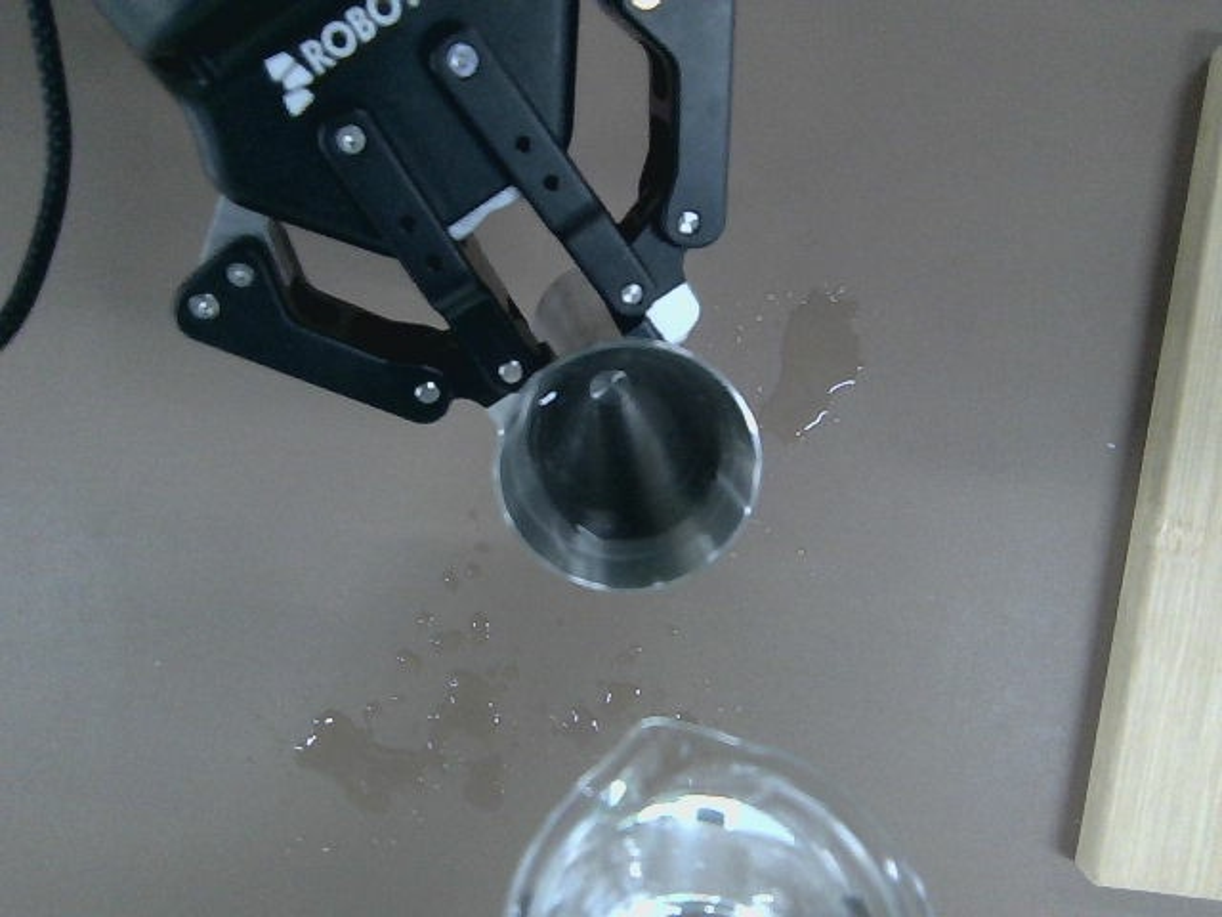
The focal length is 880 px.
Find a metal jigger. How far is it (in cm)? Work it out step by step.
Pixel: (631, 444)
Opposite edges: (508, 520), (747, 410)
Size in pixels = √((747 - 508)² + (520 - 410)²) = 263 px
Physical size ≈ 4.8 cm
Depth = focal length × physical size / size in pixels = 880 × 4.8 / 263 = 16.1 cm
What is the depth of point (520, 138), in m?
0.176
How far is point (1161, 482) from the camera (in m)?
0.339
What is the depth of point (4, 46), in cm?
35.3
